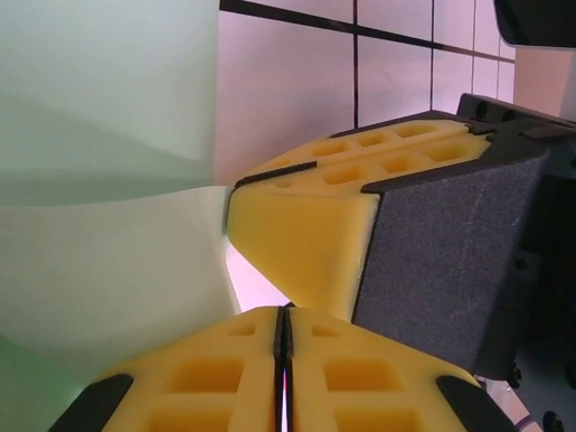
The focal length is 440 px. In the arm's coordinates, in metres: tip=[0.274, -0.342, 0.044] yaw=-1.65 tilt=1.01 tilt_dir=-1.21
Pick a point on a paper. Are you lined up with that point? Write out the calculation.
Paper: at (68, 63)
Spot straight below the gripper: (180, 294)
Error right in the image ≈ -0.026 m
Error up in the image ≈ 0.055 m
Image right, in the arm's axes = (cos(yaw), sin(yaw)) = (cos(-1.65), sin(-1.65)) = (-0.079, -0.997)
Image up, in the arm's axes = (-sin(yaw), cos(yaw)) = (0.997, -0.079)
Move = error right × image right + error up × image up = -0.026 × (-0.079, -0.997) + 0.055 × (0.997, -0.079) = (0.057, 0.022) m
Goal = tip + move = (0.274, -0.342) + (0.057, 0.022) = (0.331, -0.320) m
Distance to move = √(0.057² + 0.022²) = 0.061 m
Lined up (within 0.02 m)? 0.061 ≥ 0.02, so no
